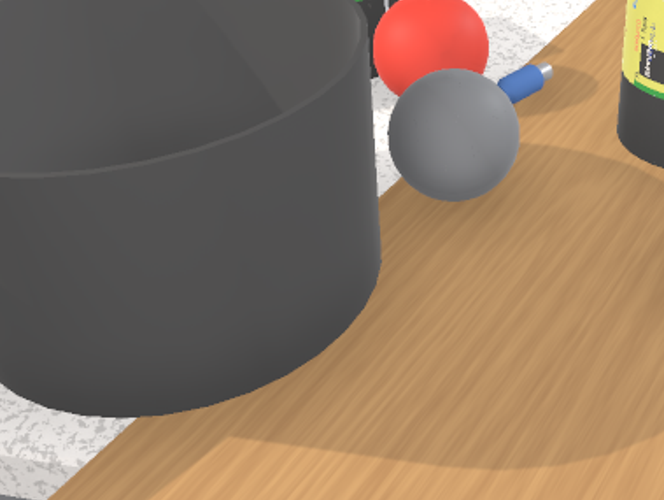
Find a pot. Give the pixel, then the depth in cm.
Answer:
[156, 237], 32.1 cm

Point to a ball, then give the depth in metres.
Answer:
(454, 135), 0.426 metres

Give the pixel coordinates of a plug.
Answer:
(524, 81)

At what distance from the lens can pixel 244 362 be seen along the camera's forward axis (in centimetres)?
36.7

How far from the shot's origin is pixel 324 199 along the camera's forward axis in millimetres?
354

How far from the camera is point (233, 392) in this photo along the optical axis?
37.4 cm

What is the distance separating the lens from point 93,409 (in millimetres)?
374

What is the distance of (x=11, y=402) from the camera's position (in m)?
0.389

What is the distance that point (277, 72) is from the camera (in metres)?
0.477

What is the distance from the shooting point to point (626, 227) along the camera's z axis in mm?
438

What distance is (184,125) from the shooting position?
51.1 cm
